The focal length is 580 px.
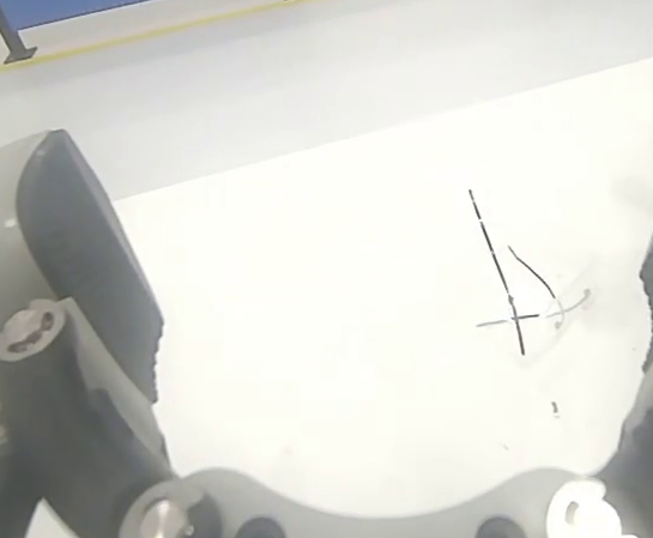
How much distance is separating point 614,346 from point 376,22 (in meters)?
2.457

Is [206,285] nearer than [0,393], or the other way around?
[0,393]

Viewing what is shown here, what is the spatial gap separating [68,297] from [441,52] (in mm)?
2359

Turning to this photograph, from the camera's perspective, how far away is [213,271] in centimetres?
56.6

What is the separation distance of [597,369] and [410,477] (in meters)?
0.152

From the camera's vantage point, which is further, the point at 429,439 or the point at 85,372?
the point at 429,439

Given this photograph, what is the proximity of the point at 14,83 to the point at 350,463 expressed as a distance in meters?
2.951

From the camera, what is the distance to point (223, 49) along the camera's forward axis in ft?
8.585

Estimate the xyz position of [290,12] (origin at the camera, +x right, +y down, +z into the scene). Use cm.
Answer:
(-20.1, -132.1, 283.7)

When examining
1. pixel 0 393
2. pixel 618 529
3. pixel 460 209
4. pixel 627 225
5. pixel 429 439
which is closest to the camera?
pixel 618 529

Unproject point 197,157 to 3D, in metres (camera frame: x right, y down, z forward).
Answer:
(-0.445, -0.381, 1.992)

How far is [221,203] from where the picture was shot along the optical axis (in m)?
0.638

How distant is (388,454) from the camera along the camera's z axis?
406 mm

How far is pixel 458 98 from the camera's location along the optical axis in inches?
77.01

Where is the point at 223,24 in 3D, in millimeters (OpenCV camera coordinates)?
(-548, -1258, 2872)

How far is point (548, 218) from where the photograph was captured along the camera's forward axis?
0.521 meters

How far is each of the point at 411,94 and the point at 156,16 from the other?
1707 millimetres

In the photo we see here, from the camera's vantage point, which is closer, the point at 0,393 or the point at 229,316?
the point at 0,393

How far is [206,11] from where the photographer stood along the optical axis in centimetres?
299.2

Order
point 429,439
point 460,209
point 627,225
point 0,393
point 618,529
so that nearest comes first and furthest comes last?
point 618,529
point 0,393
point 429,439
point 627,225
point 460,209

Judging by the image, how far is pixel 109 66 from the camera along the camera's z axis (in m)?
2.705

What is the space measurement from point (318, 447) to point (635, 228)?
0.327 metres

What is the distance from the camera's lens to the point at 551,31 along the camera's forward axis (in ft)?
7.165
